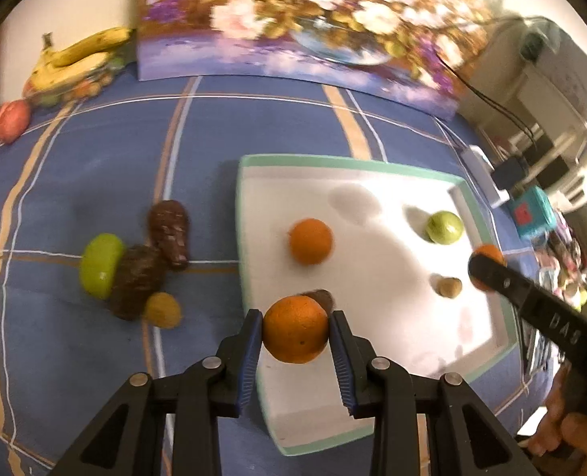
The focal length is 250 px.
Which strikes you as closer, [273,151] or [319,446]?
[319,446]

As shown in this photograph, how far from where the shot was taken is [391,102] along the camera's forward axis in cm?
37.7

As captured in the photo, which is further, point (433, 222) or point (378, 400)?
point (433, 222)

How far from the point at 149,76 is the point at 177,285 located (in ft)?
1.092

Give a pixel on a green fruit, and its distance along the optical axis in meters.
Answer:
(444, 227), 0.220 meters

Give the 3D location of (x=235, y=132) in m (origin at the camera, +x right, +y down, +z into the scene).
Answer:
(-0.063, -0.116, 0.249)

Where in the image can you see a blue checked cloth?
(87, 161)

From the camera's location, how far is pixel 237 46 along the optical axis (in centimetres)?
27.3

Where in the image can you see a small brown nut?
(449, 287)

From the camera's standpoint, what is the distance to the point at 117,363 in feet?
0.436

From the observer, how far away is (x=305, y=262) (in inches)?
7.27

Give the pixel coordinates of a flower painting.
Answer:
(288, 21)

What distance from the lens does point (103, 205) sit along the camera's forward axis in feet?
0.596

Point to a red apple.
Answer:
(11,120)

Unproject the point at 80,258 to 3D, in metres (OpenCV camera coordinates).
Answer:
(-0.186, 0.015, 0.156)

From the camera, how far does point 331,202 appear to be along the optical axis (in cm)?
23.5

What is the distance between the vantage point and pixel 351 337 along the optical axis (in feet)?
0.308

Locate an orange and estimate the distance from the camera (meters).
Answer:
(296, 336), 0.109 meters

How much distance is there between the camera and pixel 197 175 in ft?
0.710

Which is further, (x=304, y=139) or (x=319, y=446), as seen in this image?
(x=304, y=139)

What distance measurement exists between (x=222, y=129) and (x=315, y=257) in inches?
7.01

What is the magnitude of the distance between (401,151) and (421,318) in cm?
21.9

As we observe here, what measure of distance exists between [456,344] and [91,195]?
40.4 cm
